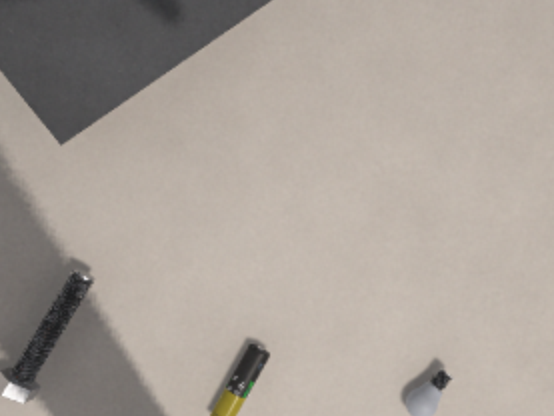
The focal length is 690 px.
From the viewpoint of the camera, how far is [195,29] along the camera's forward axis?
1.312 feet

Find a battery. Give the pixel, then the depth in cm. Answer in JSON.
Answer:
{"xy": [239, 385], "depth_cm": 51.8}

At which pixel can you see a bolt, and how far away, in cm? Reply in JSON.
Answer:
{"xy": [43, 341], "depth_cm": 46.4}

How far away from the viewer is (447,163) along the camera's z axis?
0.554 metres

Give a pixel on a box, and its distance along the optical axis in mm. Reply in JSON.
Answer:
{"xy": [121, 7], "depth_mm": 386}

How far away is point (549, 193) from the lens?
592mm

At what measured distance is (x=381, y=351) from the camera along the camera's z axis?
572mm

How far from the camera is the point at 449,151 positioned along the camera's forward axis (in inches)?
21.75

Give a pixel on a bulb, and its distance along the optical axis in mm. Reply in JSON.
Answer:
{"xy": [427, 397], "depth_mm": 570}

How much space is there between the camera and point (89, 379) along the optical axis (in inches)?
19.66
